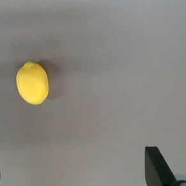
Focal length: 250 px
How much is the width of the lemon seen at (32, 82)?
about 6.5 centimeters
How far does the camera sit from the lemon seen at (32, 82)?
about 48.4 centimeters
